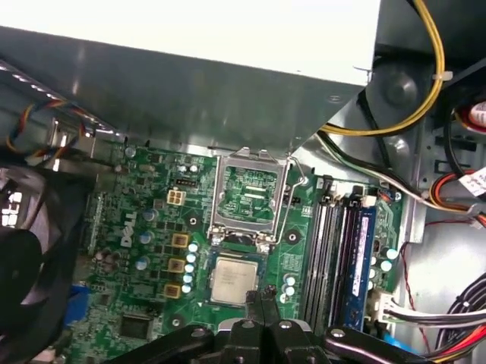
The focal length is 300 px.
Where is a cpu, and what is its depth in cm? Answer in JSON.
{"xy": [233, 280], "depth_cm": 21.8}
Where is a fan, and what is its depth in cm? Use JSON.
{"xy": [30, 258], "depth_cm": 13.4}
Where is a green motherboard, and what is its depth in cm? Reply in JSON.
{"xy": [153, 251], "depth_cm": 22.3}
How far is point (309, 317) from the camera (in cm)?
22.0
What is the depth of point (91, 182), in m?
0.195
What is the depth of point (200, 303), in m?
0.221
